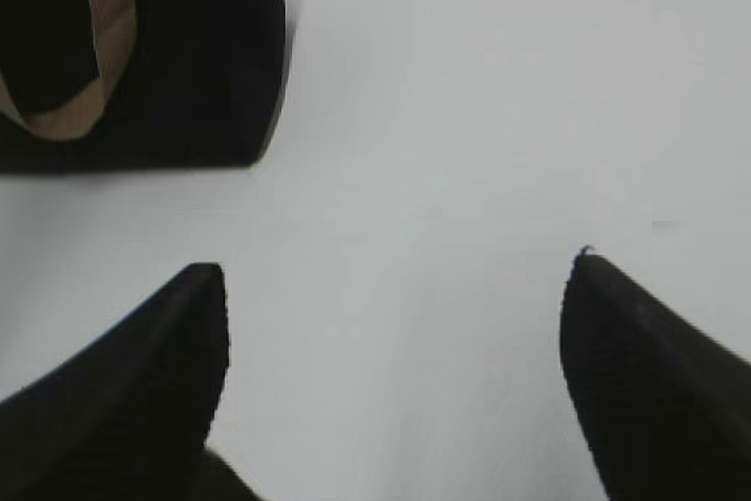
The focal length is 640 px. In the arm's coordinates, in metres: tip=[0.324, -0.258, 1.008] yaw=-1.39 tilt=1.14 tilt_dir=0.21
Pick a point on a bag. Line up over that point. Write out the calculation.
Bag: pixel (176, 42)
Spot straight below the gripper: below the picture
Gap right in the picture ≈ -0.126 m
Gap up in the picture ≈ 0.238 m
Picture right, in the arm's axes = (cos(yaw), sin(yaw)) = (cos(-1.39), sin(-1.39)) = (0.180, -0.984)
Picture up, in the arm's axes = (-sin(yaw), cos(yaw)) = (0.984, 0.180)
Move = gap right × picture right + gap up × picture up = -0.126 × (0.180, -0.984) + 0.238 × (0.984, 0.180) = (0.212, 0.167) m
New position = tip + move = (0.324, -0.258) + (0.212, 0.167) = (0.536, -0.091) m
Distance to move = √(0.212² + 0.167²) = 0.270 m
Lined up before moving (within 0.02 m)? 0.270 ≥ 0.02, so no
